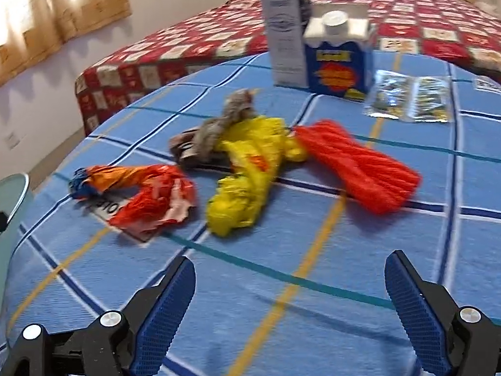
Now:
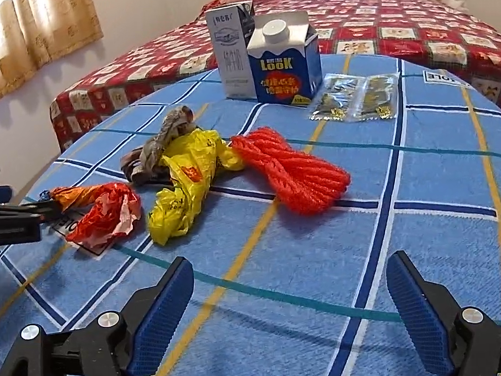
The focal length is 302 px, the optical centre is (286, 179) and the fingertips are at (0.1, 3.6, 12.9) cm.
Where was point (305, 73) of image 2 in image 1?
[361, 68]
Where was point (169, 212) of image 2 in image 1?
[235, 201]
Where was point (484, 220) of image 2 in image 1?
out of view
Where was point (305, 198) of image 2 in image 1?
[380, 197]
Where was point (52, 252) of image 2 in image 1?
[89, 235]
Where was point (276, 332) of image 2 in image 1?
[355, 333]
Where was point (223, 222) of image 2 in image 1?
[287, 215]
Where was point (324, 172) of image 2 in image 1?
[396, 172]
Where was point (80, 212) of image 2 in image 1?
[121, 194]
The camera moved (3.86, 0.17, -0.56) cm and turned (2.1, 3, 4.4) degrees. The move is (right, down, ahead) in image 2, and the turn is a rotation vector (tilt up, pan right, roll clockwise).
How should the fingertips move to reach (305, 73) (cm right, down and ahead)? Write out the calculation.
In image 1: (361, 68)
Lens distortion: too large to triangulate
Estimated depth ≈ 33.6 cm
Right of the camera ≈ 2.2 cm
Down from the camera ≈ -12.3 cm
Offset = (right, down, depth) − fingertips = (2.2, -12.3, 33.6) − (0.1, 3.6, 12.9) = (2.1, -15.9, 20.7) cm
Would closing now pinch that exact spot? no
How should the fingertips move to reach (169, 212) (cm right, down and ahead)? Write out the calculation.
In image 1: (235, 201)
Lens distortion: too large to triangulate
Estimated depth ≈ 19.9 cm
Right of the camera ≈ -8.2 cm
Down from the camera ≈ 2.3 cm
Offset = (right, down, depth) − fingertips = (-8.2, 2.3, 19.9) − (0.1, 3.6, 12.9) = (-8.3, -1.3, 7.0) cm
Would closing now pinch that exact spot? no
